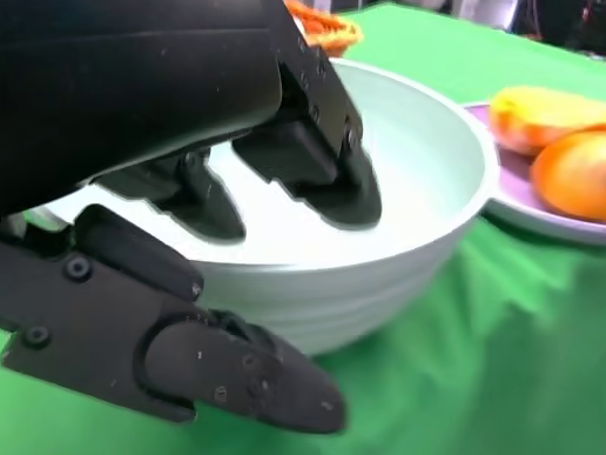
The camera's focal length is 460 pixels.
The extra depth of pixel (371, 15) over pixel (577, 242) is 457 millimetres.
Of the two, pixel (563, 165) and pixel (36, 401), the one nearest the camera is pixel (36, 401).
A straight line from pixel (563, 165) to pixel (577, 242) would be 53 millimetres long.
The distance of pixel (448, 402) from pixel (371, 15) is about 694 millimetres.
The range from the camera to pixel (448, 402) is 219 millimetres.
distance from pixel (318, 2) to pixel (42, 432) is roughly 1265 millimetres
